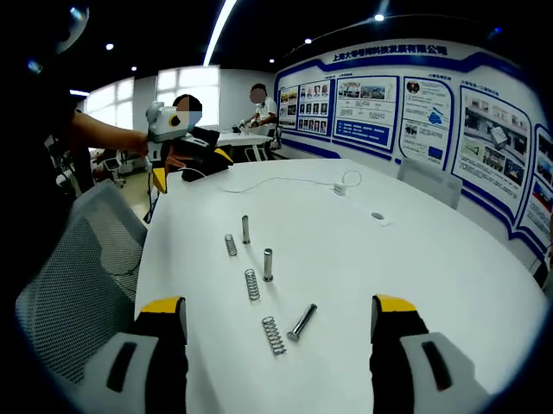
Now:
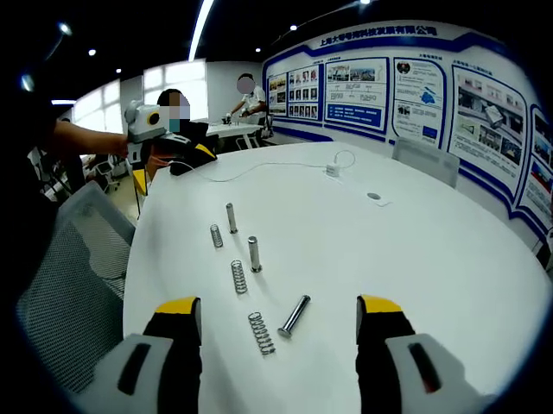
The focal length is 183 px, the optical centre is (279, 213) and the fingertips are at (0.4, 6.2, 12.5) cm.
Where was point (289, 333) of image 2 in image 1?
[297, 336]
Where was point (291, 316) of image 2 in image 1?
[299, 321]
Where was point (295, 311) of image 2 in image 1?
[303, 318]
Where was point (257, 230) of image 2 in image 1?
[269, 242]
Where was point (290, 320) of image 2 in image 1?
[299, 325]
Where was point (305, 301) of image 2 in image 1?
[312, 309]
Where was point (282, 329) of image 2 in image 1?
[292, 333]
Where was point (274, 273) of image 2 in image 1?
[287, 284]
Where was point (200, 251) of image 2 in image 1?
[213, 258]
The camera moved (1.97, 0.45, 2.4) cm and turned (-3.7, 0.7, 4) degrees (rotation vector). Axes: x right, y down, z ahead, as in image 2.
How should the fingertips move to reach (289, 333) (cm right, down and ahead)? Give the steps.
In image 1: (297, 336)
Lens distortion: too large to triangulate
Depth by eye ≈ 16.2 cm
Right of the camera ≈ 1.0 cm
Down from the camera ≈ 12.7 cm
From the fingertips = (right, down, depth) - fingertips = (1.0, 12.7, 16.2) - (0.4, 6.2, 12.5) = (0.6, 6.5, 3.7) cm
Between the fingers? no
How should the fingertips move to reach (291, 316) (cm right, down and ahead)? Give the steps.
In image 1: (299, 321)
Lens distortion: too large to triangulate
Depth by eye ≈ 18.0 cm
Right of the camera ≈ 1.3 cm
Down from the camera ≈ 11.5 cm
From the fingertips = (right, down, depth) - fingertips = (1.3, 11.5, 18.0) - (0.4, 6.2, 12.5) = (0.9, 5.3, 5.5) cm
Between the fingers? no
